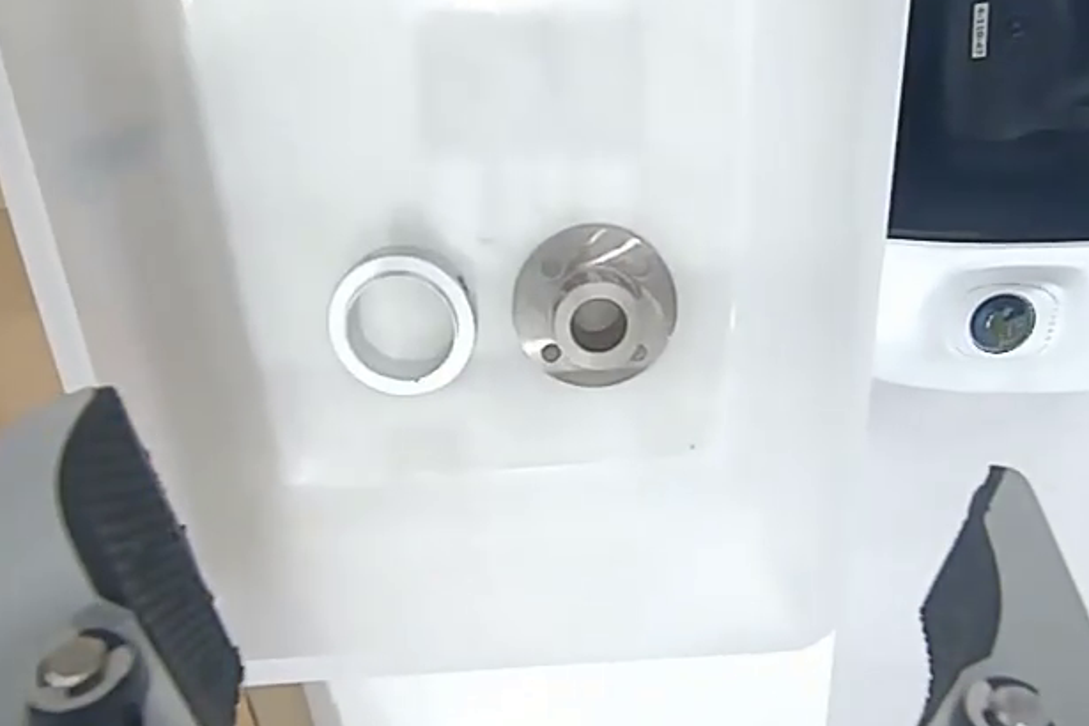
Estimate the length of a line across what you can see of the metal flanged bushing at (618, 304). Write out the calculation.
Actual size: about 5.4 cm
Edges: (514, 304), (675, 304)
Size in the image = 675 - 514 = 161 px
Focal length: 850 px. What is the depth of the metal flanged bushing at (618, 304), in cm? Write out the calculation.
Depth = focal length * actual size / size in the image = 850 * 5.4 / 161 = 28.5 cm
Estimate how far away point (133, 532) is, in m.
0.098
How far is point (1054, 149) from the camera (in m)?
0.673
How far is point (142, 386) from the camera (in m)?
0.227
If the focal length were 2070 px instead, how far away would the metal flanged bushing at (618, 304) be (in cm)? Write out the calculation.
Depth = focal length * actual size / size in the image = 2070 * 5.4 / 161 = 69.4 cm
